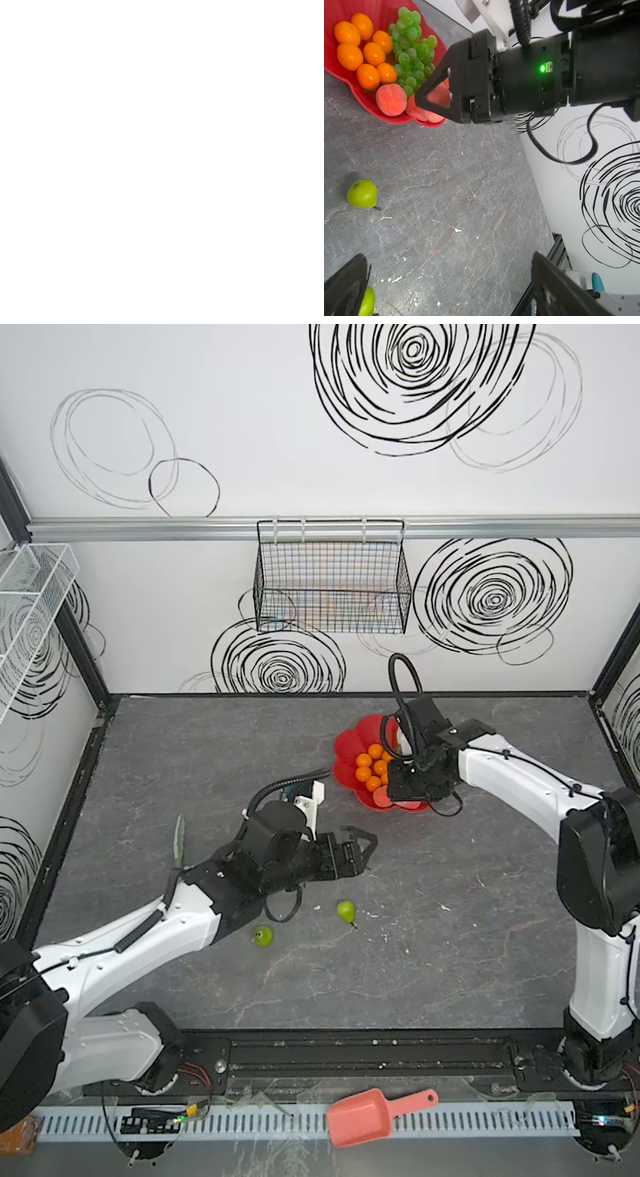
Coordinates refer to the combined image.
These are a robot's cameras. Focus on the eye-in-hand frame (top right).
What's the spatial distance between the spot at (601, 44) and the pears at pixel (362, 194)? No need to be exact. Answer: about 25 centimetres
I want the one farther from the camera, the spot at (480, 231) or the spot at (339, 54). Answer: the spot at (480, 231)
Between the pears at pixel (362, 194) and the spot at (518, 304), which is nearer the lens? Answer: the pears at pixel (362, 194)
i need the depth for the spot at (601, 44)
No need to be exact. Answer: about 14 centimetres
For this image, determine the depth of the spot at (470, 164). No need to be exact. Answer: about 40 centimetres
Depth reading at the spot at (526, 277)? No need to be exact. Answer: about 45 centimetres
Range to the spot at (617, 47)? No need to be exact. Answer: about 14 centimetres
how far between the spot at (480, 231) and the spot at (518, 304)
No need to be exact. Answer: about 17 centimetres
